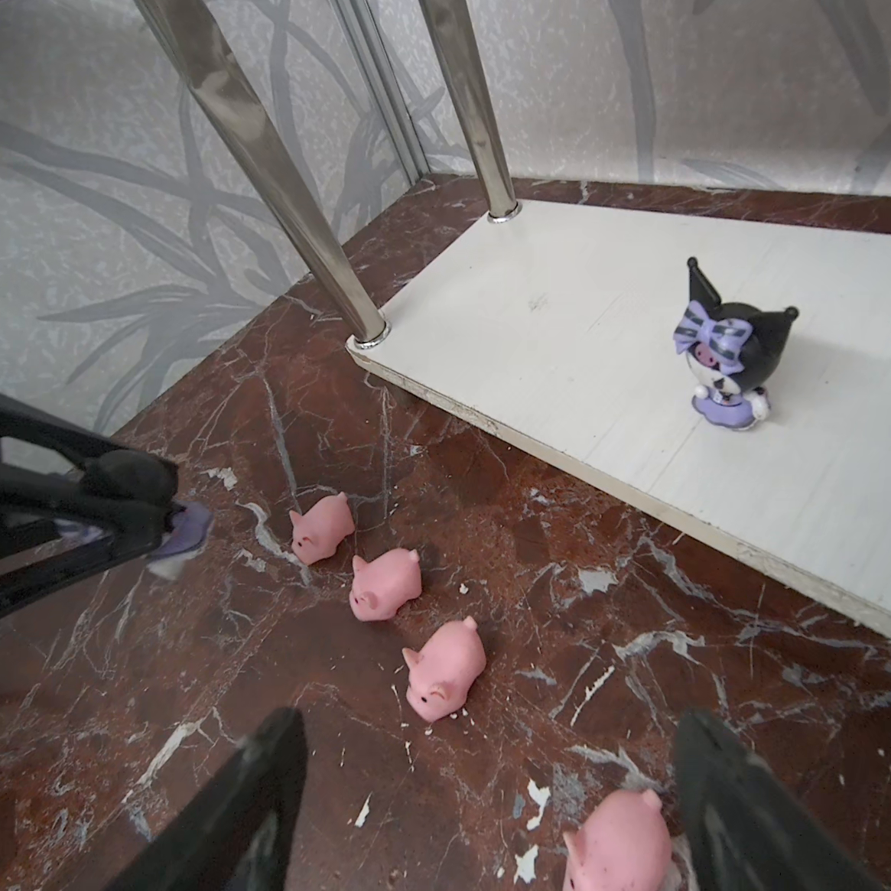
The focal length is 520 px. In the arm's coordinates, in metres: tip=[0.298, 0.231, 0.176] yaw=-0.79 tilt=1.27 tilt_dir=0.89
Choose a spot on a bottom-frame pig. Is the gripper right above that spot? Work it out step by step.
Bottom-frame pig: at (622, 843)
Spot straight below the gripper: (605, 860)
Offset right in the picture ≈ 0.007 m
Offset up in the picture ≈ 0.004 m
Picture right, in the arm's axes = (cos(yaw), sin(yaw)) = (cos(-0.79), sin(-0.79)) = (0.704, -0.710)
Picture up, in the arm's axes = (-sin(yaw), cos(yaw)) = (0.710, 0.704)
Move = offset right · picture right + offset up · picture up = 0.007 · (0.704, -0.710) + 0.004 · (0.710, 0.704) = (0.008, -0.002) m
New position = tip + move = (0.298, 0.231) + (0.008, -0.002) = (0.306, 0.229) m
Distance to move = √(0.008² + (-0.002)²) = 0.008 m
Lined up (within 0.02 m)? 0.008 < 0.02, so yes
